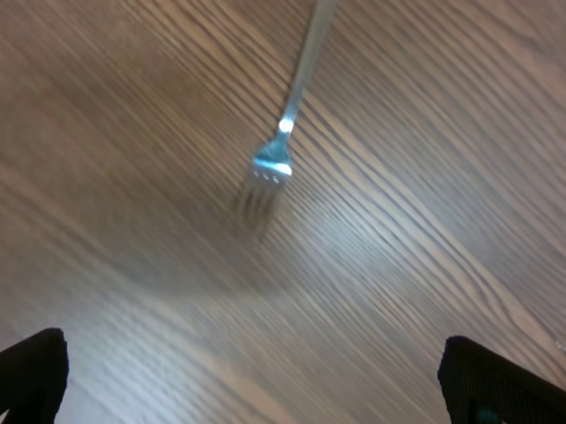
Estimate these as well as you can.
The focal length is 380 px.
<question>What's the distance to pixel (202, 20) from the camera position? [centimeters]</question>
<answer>23.1 centimeters</answer>
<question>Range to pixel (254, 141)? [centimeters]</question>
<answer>24.0 centimeters</answer>
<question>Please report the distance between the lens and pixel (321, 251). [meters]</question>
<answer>0.250 meters</answer>
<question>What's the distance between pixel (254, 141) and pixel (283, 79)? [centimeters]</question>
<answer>4.3 centimeters</answer>
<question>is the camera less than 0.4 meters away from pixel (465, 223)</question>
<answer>Yes</answer>
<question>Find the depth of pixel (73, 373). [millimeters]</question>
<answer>241 millimeters</answer>
